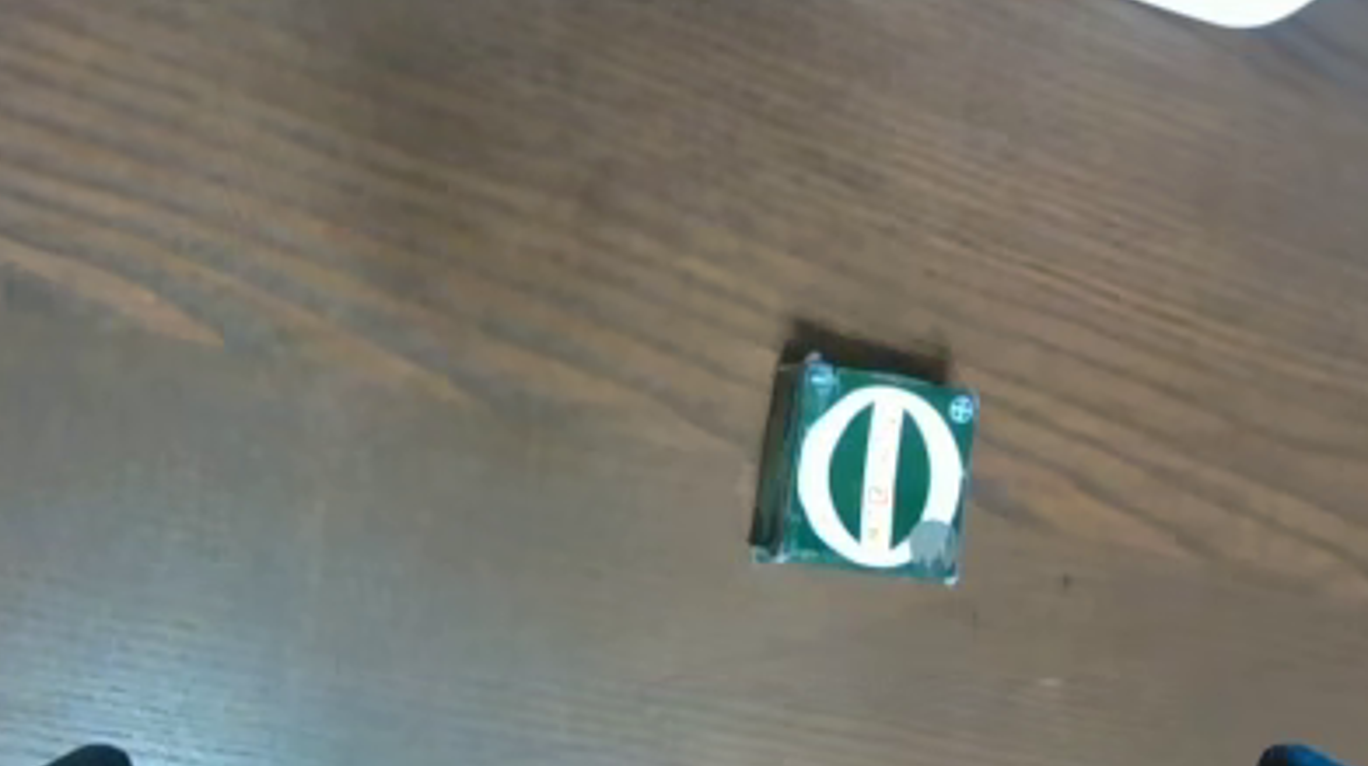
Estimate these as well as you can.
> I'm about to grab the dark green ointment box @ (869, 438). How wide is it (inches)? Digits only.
2.6
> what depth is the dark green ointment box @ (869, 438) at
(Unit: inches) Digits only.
14.1
